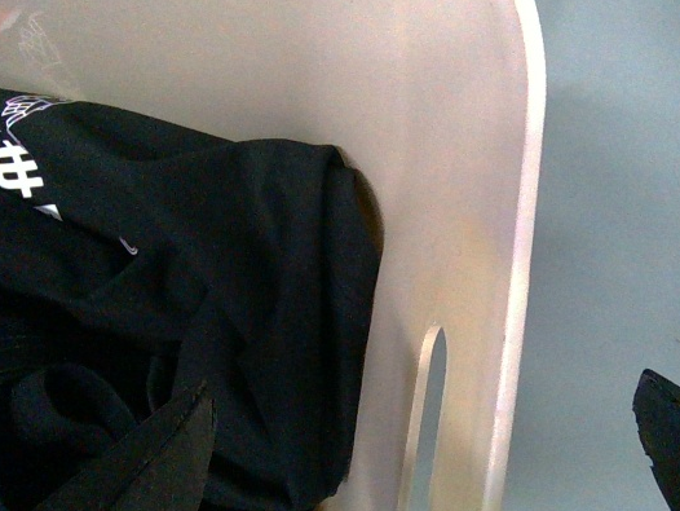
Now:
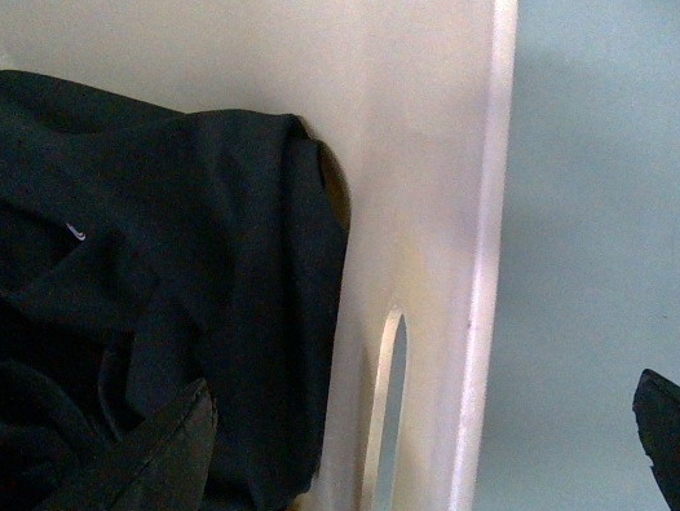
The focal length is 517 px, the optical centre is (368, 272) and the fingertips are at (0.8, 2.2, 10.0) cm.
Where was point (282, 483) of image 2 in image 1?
[315, 483]
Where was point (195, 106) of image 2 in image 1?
[244, 136]
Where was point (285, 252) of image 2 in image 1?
[323, 271]
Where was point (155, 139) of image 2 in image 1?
[208, 164]
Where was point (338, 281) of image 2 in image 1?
[370, 298]
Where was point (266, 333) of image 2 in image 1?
[305, 344]
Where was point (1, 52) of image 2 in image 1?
[75, 86]
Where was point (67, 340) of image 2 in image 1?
[120, 347]
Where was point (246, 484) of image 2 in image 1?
[283, 483]
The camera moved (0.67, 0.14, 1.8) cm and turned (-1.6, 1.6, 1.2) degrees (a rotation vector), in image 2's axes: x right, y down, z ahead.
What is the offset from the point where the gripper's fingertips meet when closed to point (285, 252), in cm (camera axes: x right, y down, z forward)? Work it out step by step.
Same point in image 1: (323, 271)
Lens distortion: small
Without the rotation = (323, 271) rotated by (1.6, -1.6, -1.2) degrees = (308, 258)
Parallax in x = 308 - 285 = 23 px
Pixels from centre = 308 - 368 = -60 px
Depth = (focal length × move right - pixels from centre × move ahead) / parallax = (517 × 0.67 - (-60) × 1.8) / 23 = (346.39 - (-108)) / 23 = 454.39 / 23 = 19.8 cm
Right of the camera = (x - centre x) × depth / focal length = (285 - 368) × 19.8 / 517 = -3.2 cm
Down from the camera = (y - centre y) × depth / focal length = (252 - 272) × 19.8 / 517 = -0.8 cm
Offset = (right, down, depth) - fingertips = (-3.2, -0.8, 19.8) - (0.8, 2.2, 10.0) = (-4.0, -3.0, 9.8) cm
Between the fingers? no
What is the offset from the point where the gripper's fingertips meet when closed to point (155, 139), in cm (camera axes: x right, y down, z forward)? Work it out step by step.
Same point in image 1: (208, 164)
Lens distortion: small
Without the rotation = (208, 164) rotated by (1.6, -1.6, -1.2) degrees = (189, 151)
Parallax in x = 189 - 155 = 34 px
Pixels from centre = 189 - 368 = -179 px
Depth = (focal length × move right - pixels from centre × move ahead) / parallax = (517 × 0.67 - (-179) × 1.8) / 34 = (346.39 - (-322.2)) / 34 = 668.59 / 34 = 19.7 cm
Right of the camera = (x - centre x) × depth / focal length = (155 - 368) × 19.7 / 517 = -8.1 cm
Down from the camera = (y - centre y) × depth / focal length = (139 - 272) × 19.7 / 517 = -5.1 cm
Offset = (right, down, depth) - fingertips = (-8.1, -5.1, 19.7) - (0.8, 2.2, 10.0) = (-8.9, -7.3, 9.7) cm
Between the fingers? no
